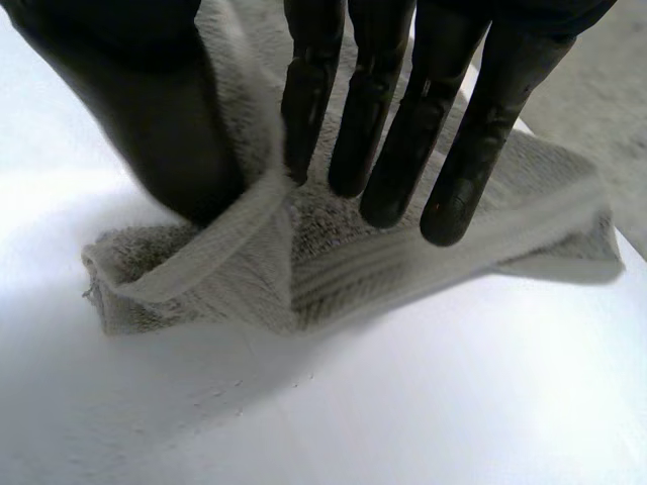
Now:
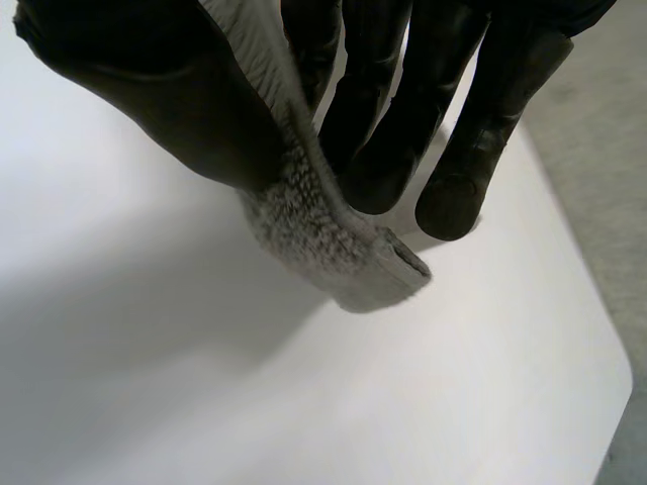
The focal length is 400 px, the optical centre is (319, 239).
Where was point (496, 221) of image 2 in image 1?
[612, 321]
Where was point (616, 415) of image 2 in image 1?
out of view
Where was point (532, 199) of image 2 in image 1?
[637, 281]
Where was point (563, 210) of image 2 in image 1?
out of view
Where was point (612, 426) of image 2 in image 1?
out of view
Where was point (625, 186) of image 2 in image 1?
out of view
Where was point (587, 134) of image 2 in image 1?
out of view
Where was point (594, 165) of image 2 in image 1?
out of view
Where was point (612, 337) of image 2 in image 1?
out of view
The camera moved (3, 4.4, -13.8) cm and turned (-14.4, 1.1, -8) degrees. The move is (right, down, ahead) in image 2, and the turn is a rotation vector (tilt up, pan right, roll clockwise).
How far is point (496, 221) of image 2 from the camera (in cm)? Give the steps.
Match in image 1: (612, 321)
Lens distortion: small
Corrected for the turn = (612, 321) rotated by (14.4, -1.1, 8) degrees = (585, 257)
Disparity in x = 585 - 496 = 89 px
Pixels from centre = 585 - 319 = 266 px
Depth = (focal length × move right - pixels from centre × move ahead) / disparity = (400 × 3 - 266 × (-13.8)) / 89 = (1200 - (-3670.8)) / 89 = 4870.8 / 89 = 54.7 cm
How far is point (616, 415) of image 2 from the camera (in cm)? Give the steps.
Match in image 1: out of view, so can't triangulate
Depth ≈ 54.7 cm
